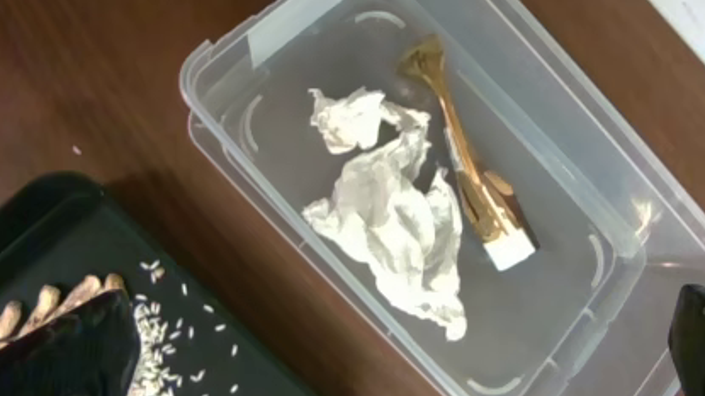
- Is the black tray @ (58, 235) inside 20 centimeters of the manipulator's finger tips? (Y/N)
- N
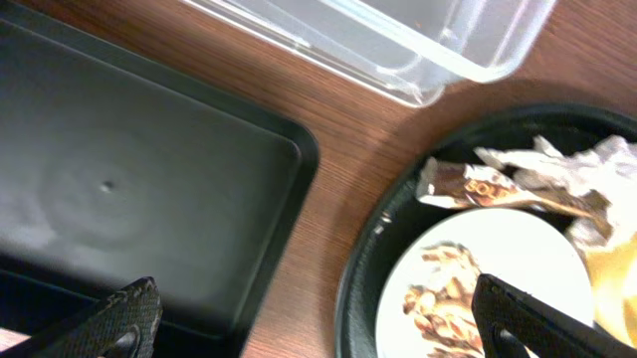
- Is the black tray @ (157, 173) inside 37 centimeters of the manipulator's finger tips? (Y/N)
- Y
